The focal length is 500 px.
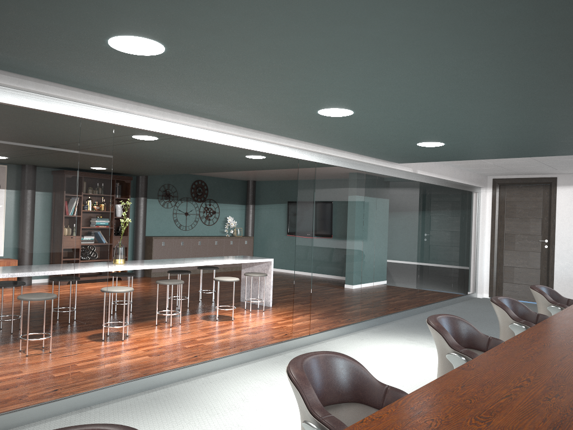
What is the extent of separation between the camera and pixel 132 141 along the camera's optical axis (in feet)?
17.0

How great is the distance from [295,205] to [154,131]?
8.20 metres

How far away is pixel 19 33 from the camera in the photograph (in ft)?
7.02

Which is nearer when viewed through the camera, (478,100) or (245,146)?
(478,100)

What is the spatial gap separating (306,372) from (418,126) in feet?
8.41

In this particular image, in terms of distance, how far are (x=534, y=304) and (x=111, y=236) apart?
7.56 m

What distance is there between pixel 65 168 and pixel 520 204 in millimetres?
7784

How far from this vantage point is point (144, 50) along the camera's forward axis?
2.25 meters

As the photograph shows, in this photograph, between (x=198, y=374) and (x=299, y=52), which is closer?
(x=299, y=52)

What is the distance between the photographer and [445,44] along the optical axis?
2.08 m

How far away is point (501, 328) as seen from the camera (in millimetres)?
3519

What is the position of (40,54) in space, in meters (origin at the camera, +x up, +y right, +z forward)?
(0.78, -1.19, 2.40)

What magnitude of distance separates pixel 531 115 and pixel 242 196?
965 cm

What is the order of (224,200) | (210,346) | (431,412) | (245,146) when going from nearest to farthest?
1. (431,412)
2. (245,146)
3. (210,346)
4. (224,200)

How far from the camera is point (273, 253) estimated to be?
1222cm

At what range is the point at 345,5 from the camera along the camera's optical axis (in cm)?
174

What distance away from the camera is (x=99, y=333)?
3329 millimetres

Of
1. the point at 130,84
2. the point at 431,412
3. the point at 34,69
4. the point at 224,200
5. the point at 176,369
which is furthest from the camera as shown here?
the point at 224,200

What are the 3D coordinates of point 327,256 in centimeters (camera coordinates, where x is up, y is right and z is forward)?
(-44, 44, 532)

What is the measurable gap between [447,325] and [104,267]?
87.5 inches

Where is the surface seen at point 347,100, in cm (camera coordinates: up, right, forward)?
(72, 38, 310)

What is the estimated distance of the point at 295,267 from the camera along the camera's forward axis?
4932 mm

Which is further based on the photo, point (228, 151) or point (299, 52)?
point (228, 151)
